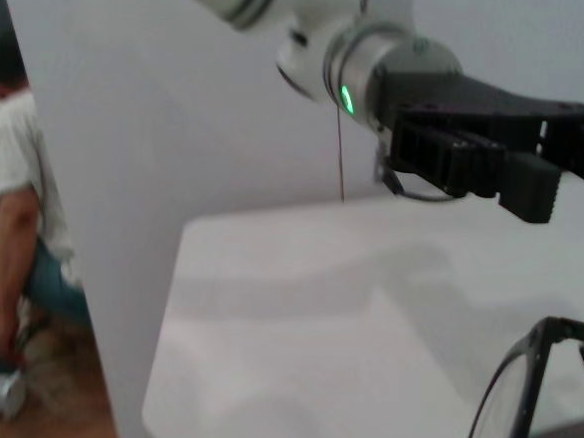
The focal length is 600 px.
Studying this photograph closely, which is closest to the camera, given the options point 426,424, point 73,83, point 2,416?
point 426,424

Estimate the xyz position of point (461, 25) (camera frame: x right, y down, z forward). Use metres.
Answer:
(0.195, -0.223, 0.702)

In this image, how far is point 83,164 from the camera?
2.410 ft

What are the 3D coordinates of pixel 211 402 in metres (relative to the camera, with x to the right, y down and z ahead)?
(-0.055, 0.125, 0.409)

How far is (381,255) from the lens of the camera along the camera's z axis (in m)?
0.590

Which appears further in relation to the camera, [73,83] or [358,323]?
[73,83]

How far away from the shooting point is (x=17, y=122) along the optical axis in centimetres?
132.5

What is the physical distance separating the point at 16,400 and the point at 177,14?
1.140 metres

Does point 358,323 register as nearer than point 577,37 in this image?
Yes

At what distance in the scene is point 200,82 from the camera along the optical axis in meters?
0.702

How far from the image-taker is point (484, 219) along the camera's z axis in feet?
2.120

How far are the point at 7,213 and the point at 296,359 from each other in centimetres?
109.0

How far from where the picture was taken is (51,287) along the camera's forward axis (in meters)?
1.401

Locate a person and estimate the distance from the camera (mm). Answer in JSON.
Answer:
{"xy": [16, 187], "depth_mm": 1329}

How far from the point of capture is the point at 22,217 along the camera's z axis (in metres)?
1.343

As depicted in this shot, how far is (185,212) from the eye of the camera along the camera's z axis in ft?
2.490

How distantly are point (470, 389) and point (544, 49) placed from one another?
0.477 meters

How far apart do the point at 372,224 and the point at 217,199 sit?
0.209 m
